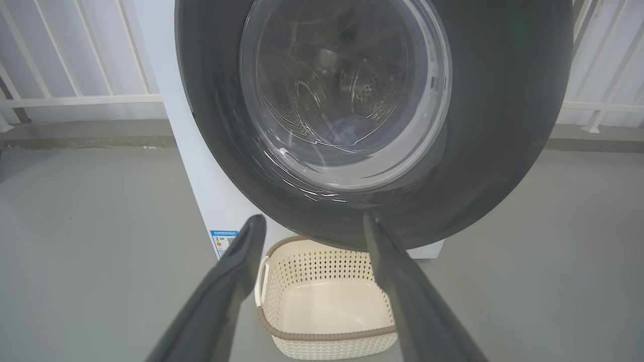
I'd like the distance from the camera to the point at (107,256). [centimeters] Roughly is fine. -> Approx. 62 cm.
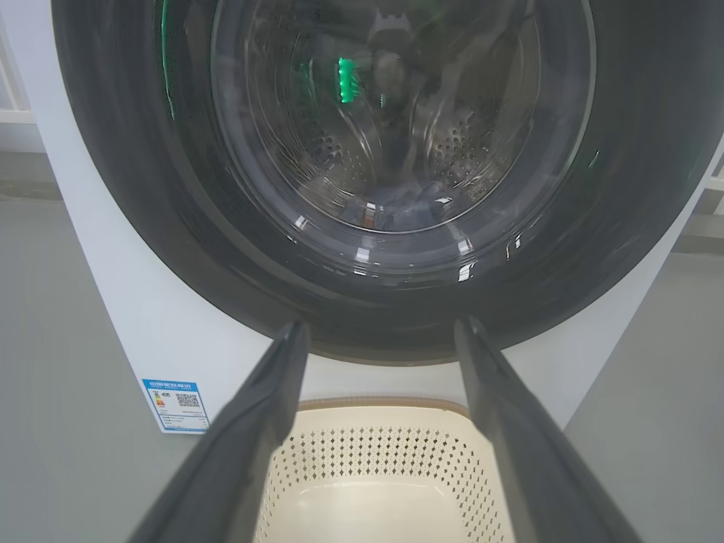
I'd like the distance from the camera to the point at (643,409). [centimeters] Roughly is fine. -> Approx. 58 cm.
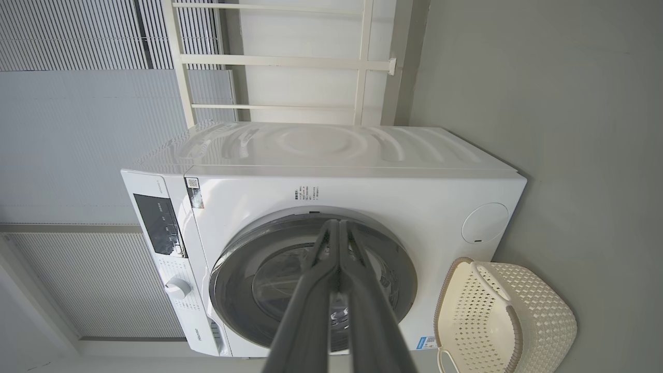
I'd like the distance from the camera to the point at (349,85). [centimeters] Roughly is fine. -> Approx. 110 cm.
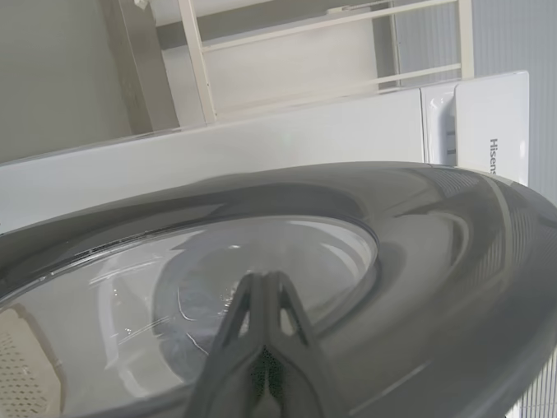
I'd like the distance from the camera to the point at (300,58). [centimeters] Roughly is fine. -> Approx. 118 cm.
